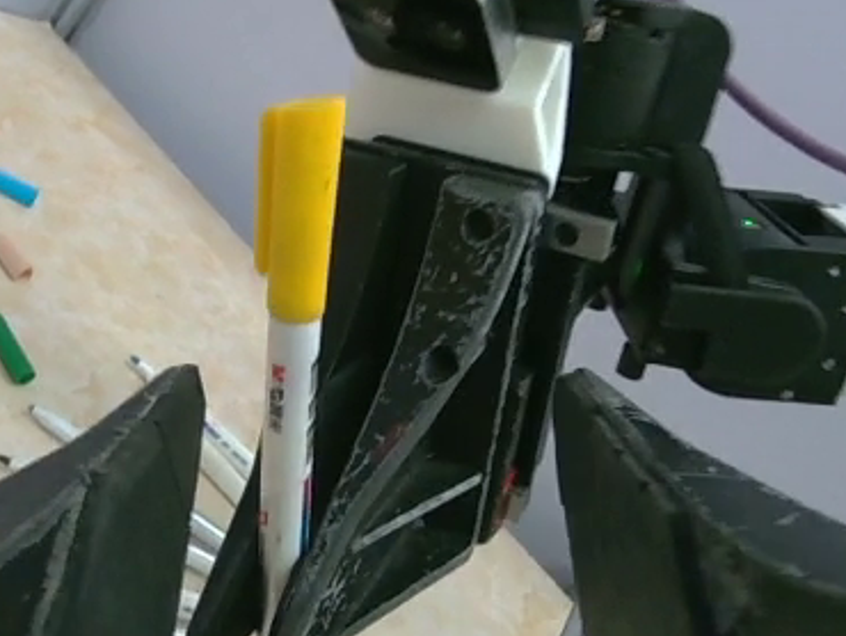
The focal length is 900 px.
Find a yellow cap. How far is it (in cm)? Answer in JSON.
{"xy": [300, 163], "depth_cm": 13.7}
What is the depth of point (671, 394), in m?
0.72
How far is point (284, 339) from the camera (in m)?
0.16
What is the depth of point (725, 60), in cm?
27.9
